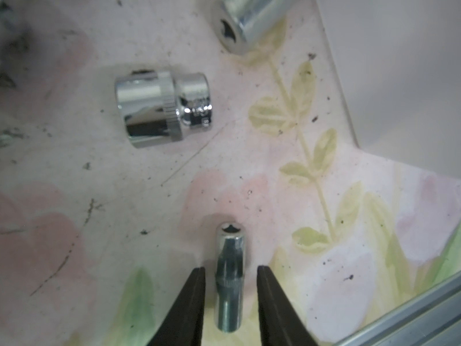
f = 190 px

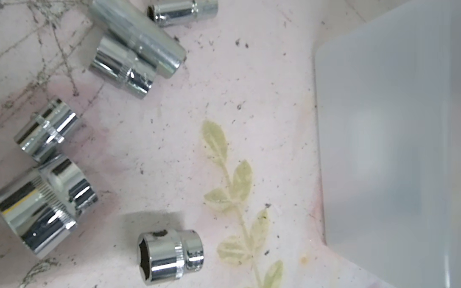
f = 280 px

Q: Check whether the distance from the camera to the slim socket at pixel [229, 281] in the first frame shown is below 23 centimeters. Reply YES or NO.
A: YES
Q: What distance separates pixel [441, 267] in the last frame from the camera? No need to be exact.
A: approx. 15 centimeters
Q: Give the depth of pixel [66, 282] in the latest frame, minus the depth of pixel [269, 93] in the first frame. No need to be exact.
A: 3 centimeters
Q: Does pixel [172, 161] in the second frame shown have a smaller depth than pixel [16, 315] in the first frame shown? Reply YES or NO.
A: NO
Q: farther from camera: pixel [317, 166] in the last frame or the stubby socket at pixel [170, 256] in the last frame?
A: pixel [317, 166] in the last frame
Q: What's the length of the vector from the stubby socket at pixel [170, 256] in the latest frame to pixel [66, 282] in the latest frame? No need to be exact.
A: approx. 5 centimeters
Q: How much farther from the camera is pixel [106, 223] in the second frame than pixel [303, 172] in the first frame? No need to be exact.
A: 3 centimeters
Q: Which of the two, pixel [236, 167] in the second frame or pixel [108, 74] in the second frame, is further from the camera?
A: pixel [236, 167] in the second frame
